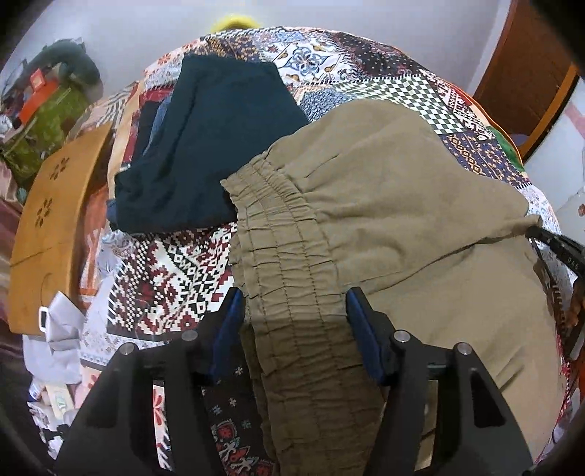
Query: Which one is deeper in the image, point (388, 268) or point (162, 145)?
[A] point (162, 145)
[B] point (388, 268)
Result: A
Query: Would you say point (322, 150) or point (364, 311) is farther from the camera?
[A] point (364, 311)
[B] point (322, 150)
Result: B
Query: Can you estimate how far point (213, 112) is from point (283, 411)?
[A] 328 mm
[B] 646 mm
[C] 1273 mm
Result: A
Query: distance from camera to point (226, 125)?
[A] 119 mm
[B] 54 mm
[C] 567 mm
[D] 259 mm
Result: D
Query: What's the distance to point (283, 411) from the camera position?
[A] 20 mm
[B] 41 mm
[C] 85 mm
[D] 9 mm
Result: C
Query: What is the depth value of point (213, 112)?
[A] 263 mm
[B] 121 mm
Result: A
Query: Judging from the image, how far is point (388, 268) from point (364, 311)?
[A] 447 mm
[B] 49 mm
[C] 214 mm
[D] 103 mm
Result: B
